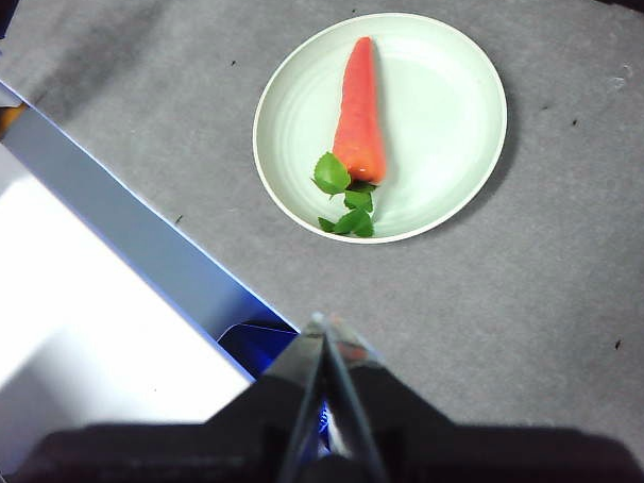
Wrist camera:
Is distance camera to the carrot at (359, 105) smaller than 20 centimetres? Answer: No
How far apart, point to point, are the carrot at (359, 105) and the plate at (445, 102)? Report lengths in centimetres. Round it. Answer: 7 centimetres
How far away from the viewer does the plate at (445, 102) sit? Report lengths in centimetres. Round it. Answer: 39 centimetres
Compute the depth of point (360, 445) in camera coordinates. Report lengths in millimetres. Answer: 84 millimetres
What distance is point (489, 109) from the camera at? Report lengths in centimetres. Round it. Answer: 36 centimetres
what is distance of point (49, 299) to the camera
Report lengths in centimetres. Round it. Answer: 45 centimetres
